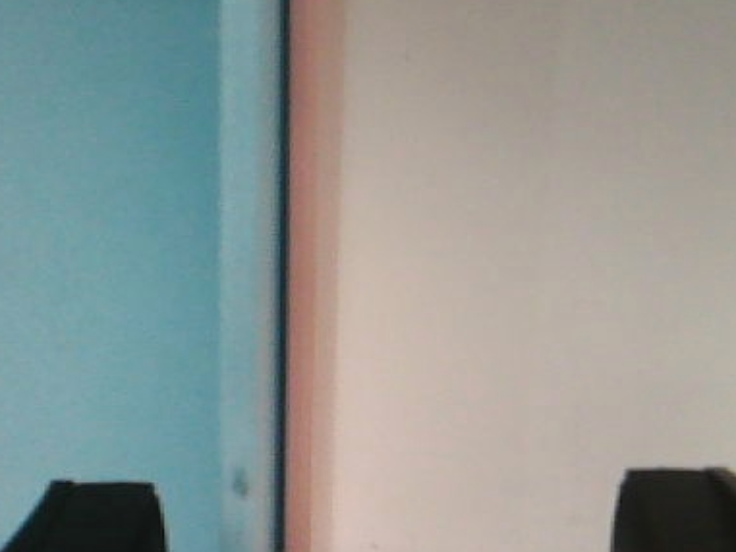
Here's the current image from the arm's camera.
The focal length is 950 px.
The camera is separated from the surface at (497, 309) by 0.22 meters.
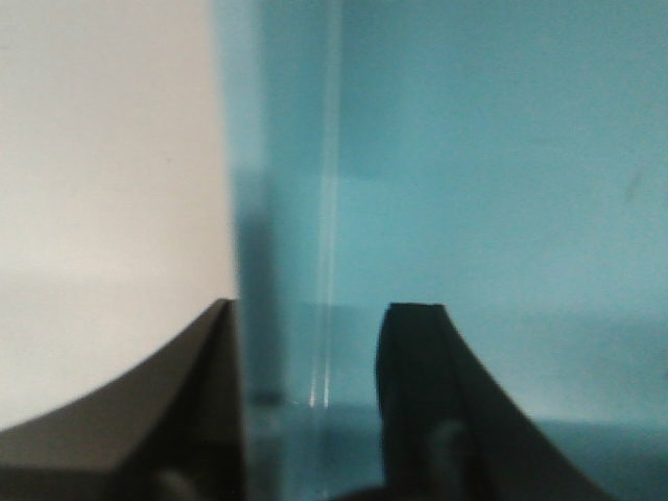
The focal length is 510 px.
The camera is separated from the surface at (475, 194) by 0.16 meters.
